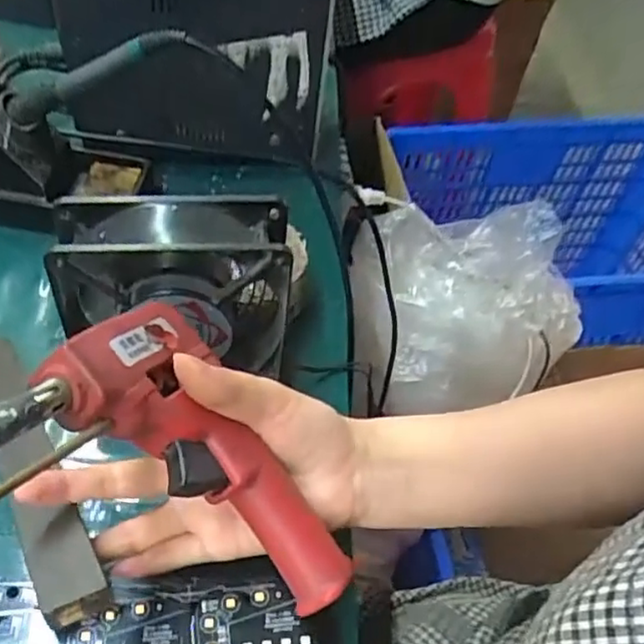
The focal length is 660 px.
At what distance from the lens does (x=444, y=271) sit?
26.17 inches

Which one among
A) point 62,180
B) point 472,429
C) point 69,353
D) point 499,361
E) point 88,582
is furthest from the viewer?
point 499,361

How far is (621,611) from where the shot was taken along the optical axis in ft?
0.705

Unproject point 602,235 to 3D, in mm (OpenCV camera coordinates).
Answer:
(577, -161, 1547)

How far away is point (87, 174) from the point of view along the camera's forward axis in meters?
0.497

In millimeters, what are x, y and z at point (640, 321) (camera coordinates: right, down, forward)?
(495, 12, 1146)

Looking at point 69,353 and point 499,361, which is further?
point 499,361

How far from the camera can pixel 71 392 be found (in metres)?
0.223

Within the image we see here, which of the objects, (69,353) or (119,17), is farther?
(119,17)

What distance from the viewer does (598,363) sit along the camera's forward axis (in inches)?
43.86

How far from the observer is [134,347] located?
25.5cm

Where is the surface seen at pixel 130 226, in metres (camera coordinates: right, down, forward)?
(-0.096, -0.046, 0.335)

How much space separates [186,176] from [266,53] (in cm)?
10.7

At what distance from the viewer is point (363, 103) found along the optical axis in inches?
59.59

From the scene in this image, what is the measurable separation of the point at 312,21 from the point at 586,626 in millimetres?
415

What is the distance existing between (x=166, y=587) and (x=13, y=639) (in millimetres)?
70

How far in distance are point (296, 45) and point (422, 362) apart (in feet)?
0.974

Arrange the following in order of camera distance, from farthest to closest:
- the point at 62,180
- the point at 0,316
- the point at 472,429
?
the point at 62,180
the point at 0,316
the point at 472,429

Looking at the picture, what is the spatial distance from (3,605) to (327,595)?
5.73 inches

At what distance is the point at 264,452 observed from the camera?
28.9cm

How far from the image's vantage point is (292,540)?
275 mm

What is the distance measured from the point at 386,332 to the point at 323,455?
1.145ft

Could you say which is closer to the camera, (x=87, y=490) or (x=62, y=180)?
(x=87, y=490)
